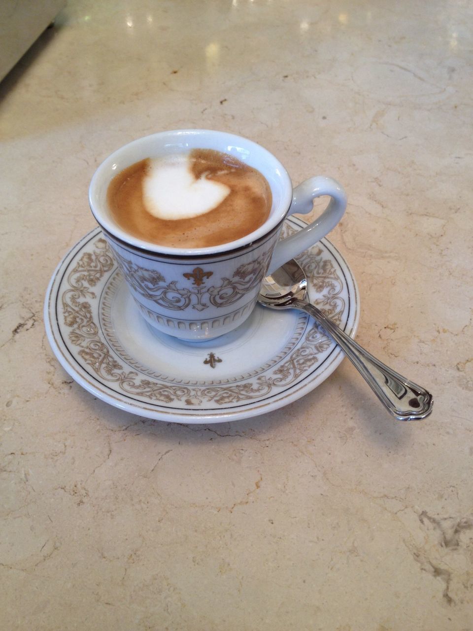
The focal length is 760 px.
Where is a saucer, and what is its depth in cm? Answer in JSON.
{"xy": [193, 366], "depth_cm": 29.9}
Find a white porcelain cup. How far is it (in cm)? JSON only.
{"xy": [214, 269], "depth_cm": 26.7}
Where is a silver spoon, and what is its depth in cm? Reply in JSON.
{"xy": [364, 362], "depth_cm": 28.0}
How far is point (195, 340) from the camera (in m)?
0.306
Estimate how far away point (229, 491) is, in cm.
26.9
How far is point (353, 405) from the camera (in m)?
0.294
